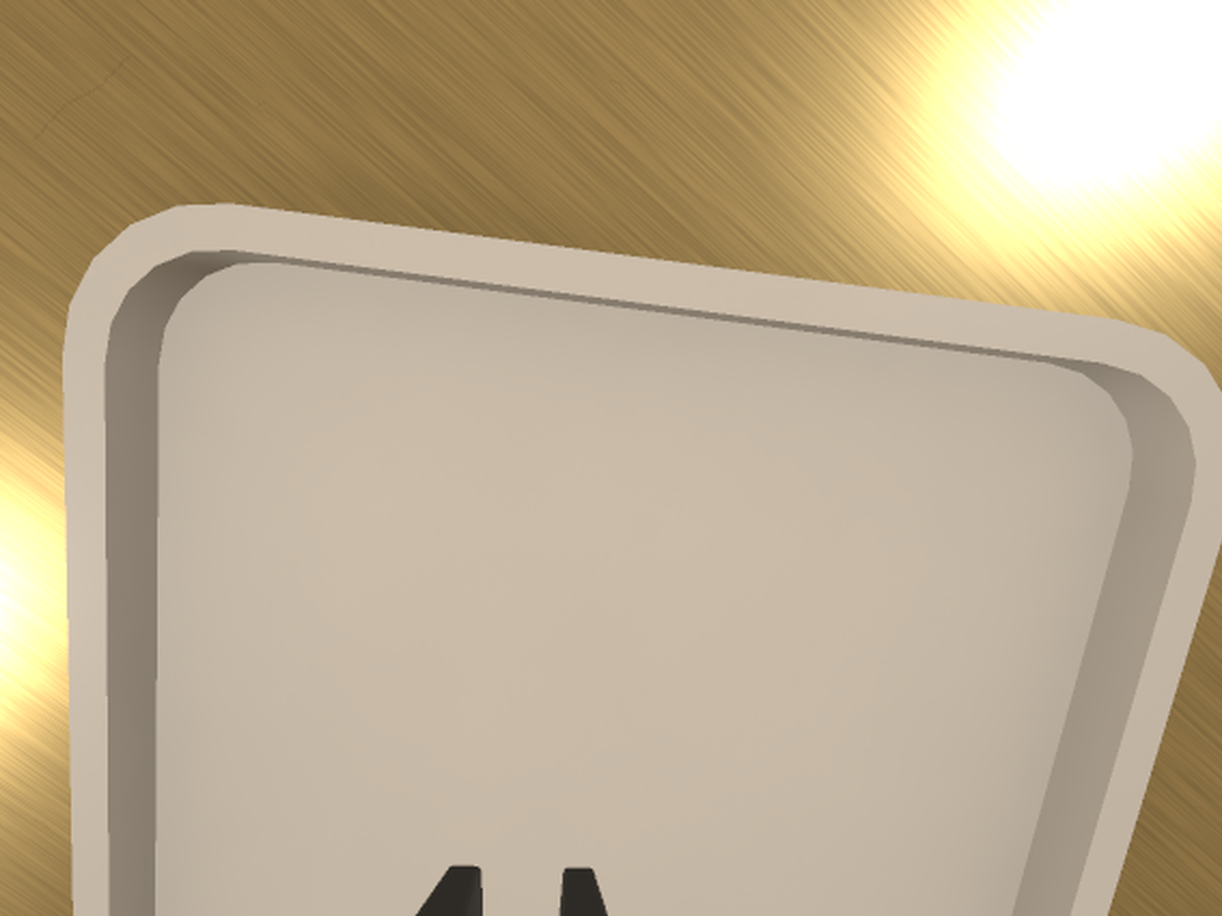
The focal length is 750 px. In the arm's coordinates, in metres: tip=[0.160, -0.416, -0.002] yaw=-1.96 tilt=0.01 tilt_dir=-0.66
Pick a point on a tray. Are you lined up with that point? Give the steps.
Tray: at (608, 628)
Where the gripper would land: (554, 706)
Error right in the image ≈ 0.011 m
Error up in the image ≈ 0.016 m
Image right, in the arm's axes = (cos(yaw), sin(yaw)) = (cos(-1.96), sin(-1.96)) = (-0.379, -0.925)
Image up, in the arm's axes = (-sin(yaw), cos(yaw)) = (0.925, -0.379)
Move = error right × image right + error up × image up = 0.011 × (-0.379, -0.925) + 0.016 × (0.925, -0.379) = (0.011, -0.016) m
Goal = tip + move = (0.160, -0.416) + (0.011, -0.016) = (0.171, -0.432) m
Length of the move = √(0.011² + (-0.016)²) = 0.019 m
Lined up (within 0.02 m)? 0.019 < 0.02, so yes
